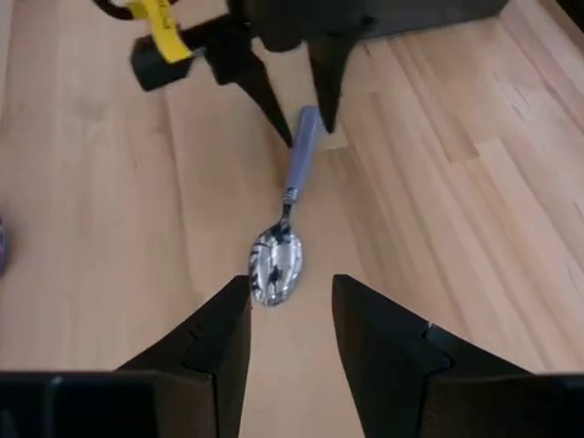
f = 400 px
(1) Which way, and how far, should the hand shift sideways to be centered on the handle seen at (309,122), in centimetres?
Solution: 3 cm to the right
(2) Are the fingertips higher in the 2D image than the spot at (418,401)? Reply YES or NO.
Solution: YES
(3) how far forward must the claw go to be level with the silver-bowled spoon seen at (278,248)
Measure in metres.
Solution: 0.15 m
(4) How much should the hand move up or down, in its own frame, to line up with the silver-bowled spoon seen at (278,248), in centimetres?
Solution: 5 cm down
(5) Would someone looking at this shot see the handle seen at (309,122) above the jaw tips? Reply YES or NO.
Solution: YES
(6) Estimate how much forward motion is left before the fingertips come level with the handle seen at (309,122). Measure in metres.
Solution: 0.23 m
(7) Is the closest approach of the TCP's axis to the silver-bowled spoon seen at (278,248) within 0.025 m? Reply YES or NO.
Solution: NO
